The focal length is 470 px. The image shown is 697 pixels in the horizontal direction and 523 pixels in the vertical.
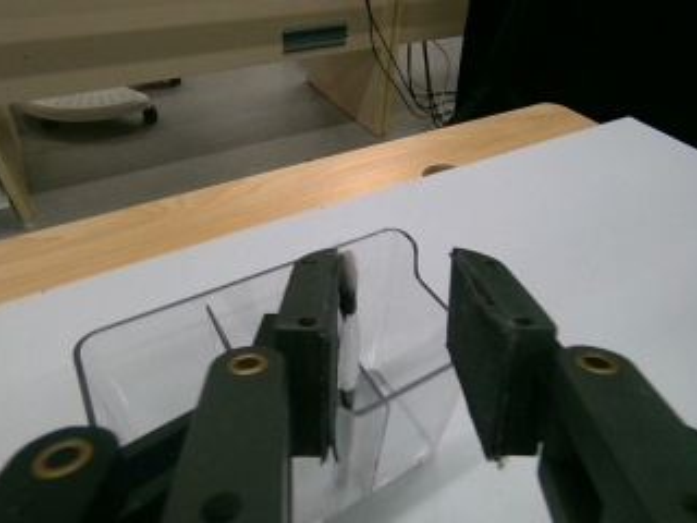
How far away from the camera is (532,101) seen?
4.966 feet

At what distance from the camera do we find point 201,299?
16.9 cm

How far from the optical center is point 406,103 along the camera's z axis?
6.140ft

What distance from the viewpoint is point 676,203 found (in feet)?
1.352

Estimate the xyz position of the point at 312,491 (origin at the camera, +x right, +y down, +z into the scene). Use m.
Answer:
(-0.014, 0.088, 0.179)

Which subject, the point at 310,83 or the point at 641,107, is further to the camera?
the point at 310,83

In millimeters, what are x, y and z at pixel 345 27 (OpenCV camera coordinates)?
(-10, -711, 1429)

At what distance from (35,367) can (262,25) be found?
1.261 meters

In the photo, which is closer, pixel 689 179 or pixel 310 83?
pixel 689 179

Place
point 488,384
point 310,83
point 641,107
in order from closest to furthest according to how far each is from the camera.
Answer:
1. point 488,384
2. point 641,107
3. point 310,83

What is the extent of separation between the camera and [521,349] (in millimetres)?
75

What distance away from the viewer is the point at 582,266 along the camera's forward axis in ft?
1.125

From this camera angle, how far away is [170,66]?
1252mm

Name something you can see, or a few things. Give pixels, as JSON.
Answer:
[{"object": "slim pen", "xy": [349, 336]}]

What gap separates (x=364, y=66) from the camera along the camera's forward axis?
168.1cm

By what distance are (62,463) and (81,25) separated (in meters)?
1.320

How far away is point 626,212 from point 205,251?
342mm

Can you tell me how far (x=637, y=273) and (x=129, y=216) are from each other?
1.299ft
